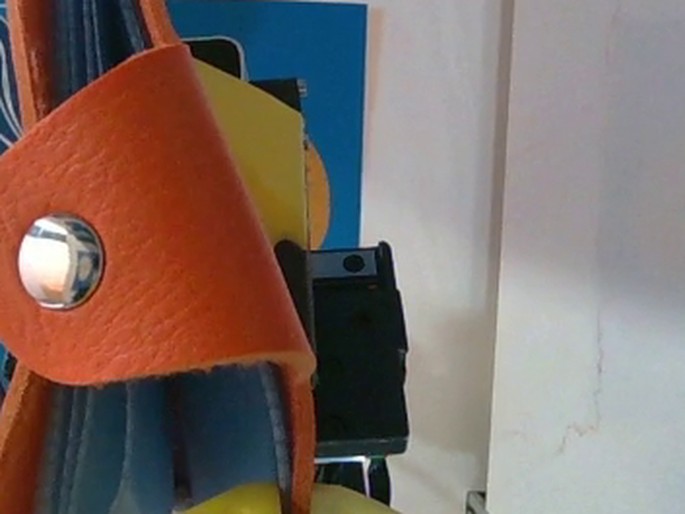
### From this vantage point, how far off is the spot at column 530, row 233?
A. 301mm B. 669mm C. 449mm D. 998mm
B

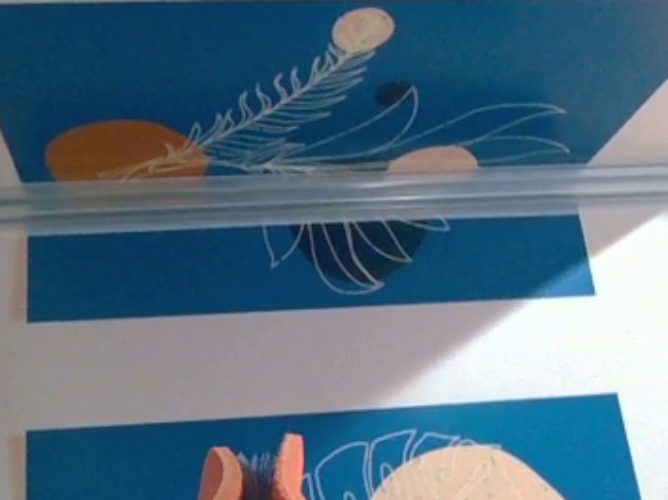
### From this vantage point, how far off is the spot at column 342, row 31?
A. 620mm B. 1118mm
A

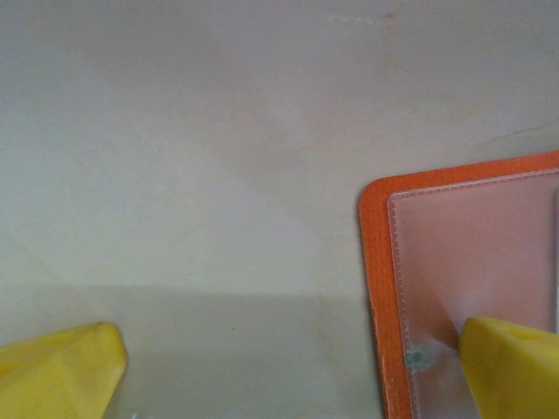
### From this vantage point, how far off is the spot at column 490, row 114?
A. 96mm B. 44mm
A

